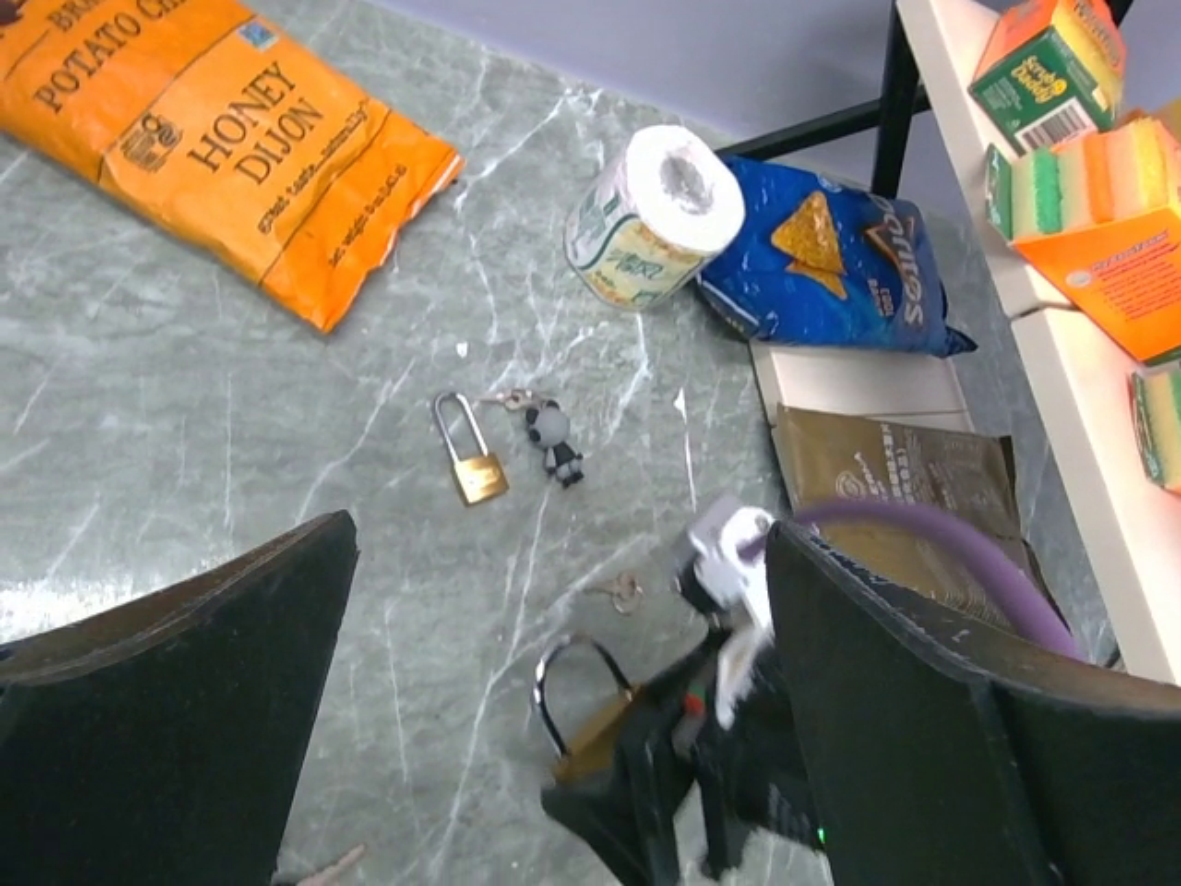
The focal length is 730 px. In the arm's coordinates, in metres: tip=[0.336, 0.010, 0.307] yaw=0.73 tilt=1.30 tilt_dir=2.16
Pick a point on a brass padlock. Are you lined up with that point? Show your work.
Brass padlock: at (482, 480)
Spot straight below the gripper: (328, 658)
Offset right in the image ≈ 0.075 m
Offset up in the image ≈ 0.111 m
Image right, in the arm's axes = (cos(yaw), sin(yaw)) = (cos(0.73), sin(0.73)) = (0.745, 0.667)
Image up, in the arm's axes = (-sin(yaw), cos(yaw)) = (-0.667, 0.745)
Move = offset right * image right + offset up * image up = 0.075 * (0.745, 0.667) + 0.111 * (-0.667, 0.745) = (-0.018, 0.133) m
Goal = tip + move = (0.336, 0.010) + (-0.018, 0.133) = (0.318, 0.143) m
Length of the move = sqrt((-0.018)^2 + 0.133^2) = 0.134 m
Lined up (within 0.02 m)? 0.134 >= 0.02, so no
